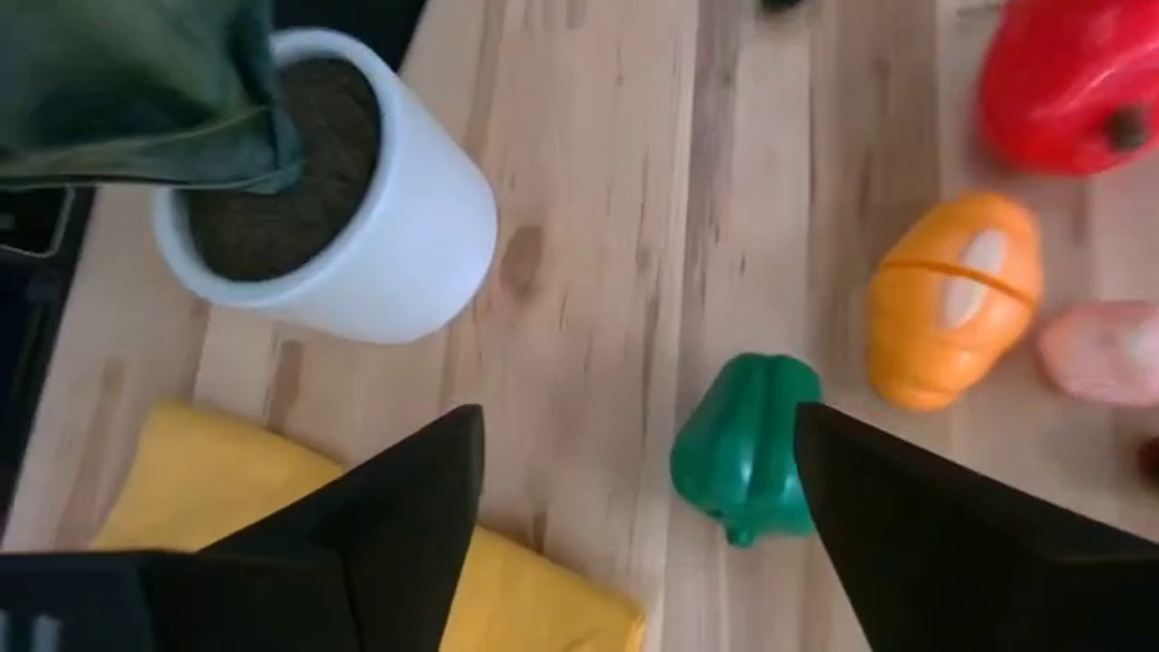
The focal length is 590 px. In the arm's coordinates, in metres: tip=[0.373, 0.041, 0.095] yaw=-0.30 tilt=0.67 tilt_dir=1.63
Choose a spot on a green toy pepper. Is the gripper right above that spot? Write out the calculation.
Green toy pepper: at (734, 464)
Where the gripper would land: (689, 447)
Gap right in the picture ≈ 0.013 m
Gap up in the picture ≈ -0.004 m
Picture right, in the arm's axes = (cos(yaw), sin(yaw)) = (cos(-0.30), sin(-0.30)) = (0.955, -0.296)
Picture up, in the arm's axes = (-sin(yaw), cos(yaw)) = (0.296, 0.955)
Move = gap right × picture right + gap up × picture up = 0.013 × (0.955, -0.296) + (-0.004) × (0.296, 0.955) = (0.011, -0.008) m
Target = tip + move = (0.373, 0.041) + (0.011, -0.008) = (0.384, 0.033) m
Distance to move = √(0.011² + (-0.008)²) = 0.014 m
Lined up (within 0.02 m)? 0.014 < 0.02, so yes
